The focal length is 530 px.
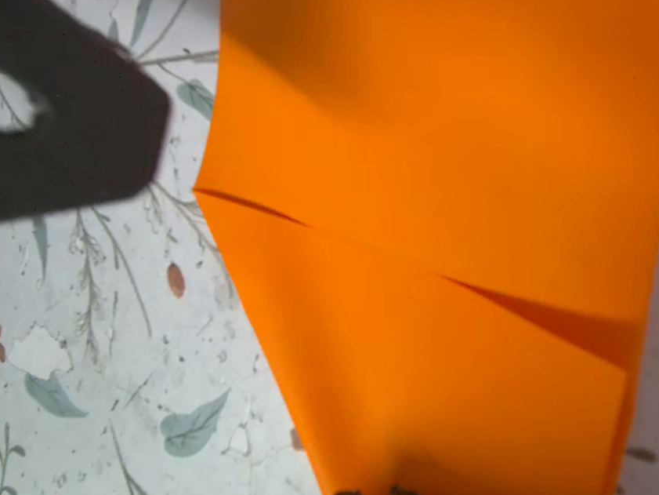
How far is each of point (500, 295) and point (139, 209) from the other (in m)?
0.098

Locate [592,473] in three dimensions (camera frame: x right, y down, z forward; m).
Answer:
(0.040, 0.032, 0.079)

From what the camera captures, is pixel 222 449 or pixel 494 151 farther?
pixel 222 449

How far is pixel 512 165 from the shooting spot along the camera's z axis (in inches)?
3.24

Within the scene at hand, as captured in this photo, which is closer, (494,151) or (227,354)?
(494,151)

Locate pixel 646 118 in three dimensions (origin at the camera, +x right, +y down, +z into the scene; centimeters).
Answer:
(4.7, -1.8, 7.2)

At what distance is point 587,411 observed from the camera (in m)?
0.078

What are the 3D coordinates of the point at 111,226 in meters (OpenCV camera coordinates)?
(-0.058, -0.006, 0.150)

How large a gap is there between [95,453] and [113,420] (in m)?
0.013

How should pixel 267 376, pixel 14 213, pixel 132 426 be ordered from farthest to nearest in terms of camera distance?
pixel 132 426 → pixel 267 376 → pixel 14 213

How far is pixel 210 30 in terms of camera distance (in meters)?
0.127

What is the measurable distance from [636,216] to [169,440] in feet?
0.382

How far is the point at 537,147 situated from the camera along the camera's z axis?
0.263 feet

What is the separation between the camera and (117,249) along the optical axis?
0.148 m

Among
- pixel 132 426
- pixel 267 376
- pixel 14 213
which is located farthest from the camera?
pixel 132 426

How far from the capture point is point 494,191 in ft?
0.277

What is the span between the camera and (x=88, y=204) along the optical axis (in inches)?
2.90

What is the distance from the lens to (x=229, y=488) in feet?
0.413

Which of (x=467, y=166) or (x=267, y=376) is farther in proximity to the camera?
(x=267, y=376)

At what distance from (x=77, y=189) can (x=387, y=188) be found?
50mm

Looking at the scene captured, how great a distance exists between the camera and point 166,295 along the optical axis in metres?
0.137

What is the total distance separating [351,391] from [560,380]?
0.040 metres

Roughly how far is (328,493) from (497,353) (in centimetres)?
4.6
